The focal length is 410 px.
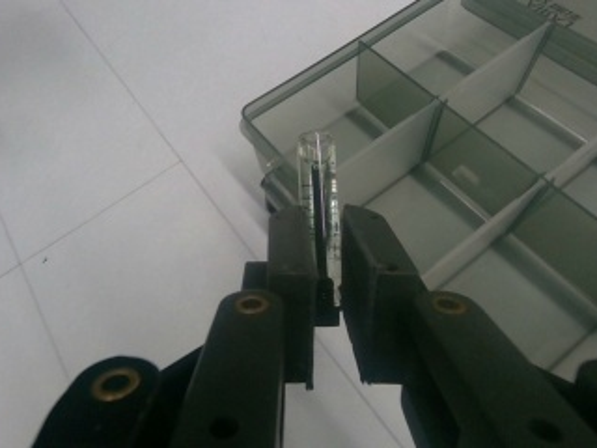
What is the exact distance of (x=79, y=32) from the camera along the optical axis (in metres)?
0.265

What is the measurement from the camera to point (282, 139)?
7.66 inches

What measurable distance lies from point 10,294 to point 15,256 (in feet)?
0.064

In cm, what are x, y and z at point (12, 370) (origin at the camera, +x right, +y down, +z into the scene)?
(-12.2, 6.2, 16.7)

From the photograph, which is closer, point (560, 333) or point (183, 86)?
point (560, 333)

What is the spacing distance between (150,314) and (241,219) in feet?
0.192

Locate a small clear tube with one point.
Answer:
(316,172)

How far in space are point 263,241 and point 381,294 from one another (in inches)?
4.51

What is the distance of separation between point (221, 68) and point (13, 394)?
0.193m

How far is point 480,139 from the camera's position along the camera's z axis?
152 millimetres

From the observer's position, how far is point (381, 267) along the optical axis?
0.248 ft

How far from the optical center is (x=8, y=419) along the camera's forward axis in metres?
0.158

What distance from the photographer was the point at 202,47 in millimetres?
247

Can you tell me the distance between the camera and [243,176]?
202 millimetres

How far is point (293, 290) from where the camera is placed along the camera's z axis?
7.6cm

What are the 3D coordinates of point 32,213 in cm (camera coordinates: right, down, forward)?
(-13.7, -0.5, 20.3)

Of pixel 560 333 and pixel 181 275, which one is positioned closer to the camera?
pixel 560 333

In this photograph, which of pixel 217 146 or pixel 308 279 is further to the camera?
pixel 217 146
